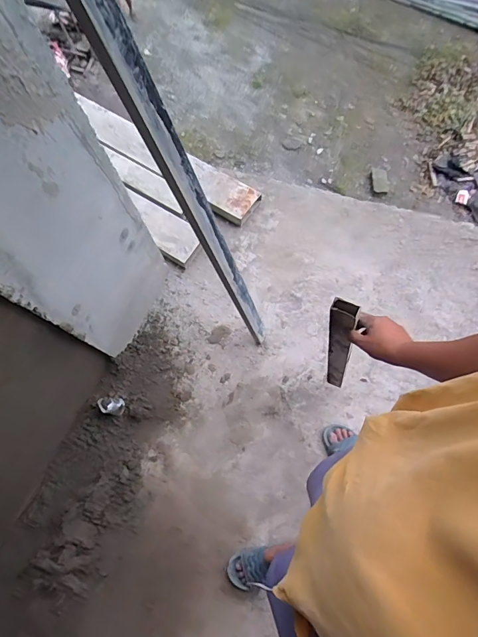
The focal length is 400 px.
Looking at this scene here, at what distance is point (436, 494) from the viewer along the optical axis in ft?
0.99

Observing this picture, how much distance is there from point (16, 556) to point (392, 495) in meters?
1.29

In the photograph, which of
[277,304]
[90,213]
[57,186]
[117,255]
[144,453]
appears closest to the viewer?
[57,186]

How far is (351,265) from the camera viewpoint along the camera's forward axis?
4.893 ft

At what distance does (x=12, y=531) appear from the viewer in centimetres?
120.8

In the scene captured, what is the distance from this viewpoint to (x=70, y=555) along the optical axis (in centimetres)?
122.2

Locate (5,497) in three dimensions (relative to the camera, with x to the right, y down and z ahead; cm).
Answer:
(-71.3, 54.9, 122.3)

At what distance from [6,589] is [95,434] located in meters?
0.48

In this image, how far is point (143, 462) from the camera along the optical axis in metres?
1.33

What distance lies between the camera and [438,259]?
4.738 feet

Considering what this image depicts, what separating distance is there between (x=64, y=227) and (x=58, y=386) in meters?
0.62

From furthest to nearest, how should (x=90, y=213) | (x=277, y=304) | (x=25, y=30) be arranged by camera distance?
1. (x=277, y=304)
2. (x=90, y=213)
3. (x=25, y=30)

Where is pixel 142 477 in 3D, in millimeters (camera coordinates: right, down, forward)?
(-318, 524, 1318)

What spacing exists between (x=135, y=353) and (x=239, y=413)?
0.42 metres

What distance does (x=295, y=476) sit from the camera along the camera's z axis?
1.29 meters

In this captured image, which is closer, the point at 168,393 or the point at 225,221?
the point at 168,393

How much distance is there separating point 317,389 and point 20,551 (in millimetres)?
1047

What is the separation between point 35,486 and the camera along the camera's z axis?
1.28 meters

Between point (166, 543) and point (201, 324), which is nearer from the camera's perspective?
point (166, 543)

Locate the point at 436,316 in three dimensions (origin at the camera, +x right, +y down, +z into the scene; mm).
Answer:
(687, -6, 1391)

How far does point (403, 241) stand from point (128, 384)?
112.4cm

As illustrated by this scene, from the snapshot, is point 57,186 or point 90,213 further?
point 90,213

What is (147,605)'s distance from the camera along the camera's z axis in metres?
1.21
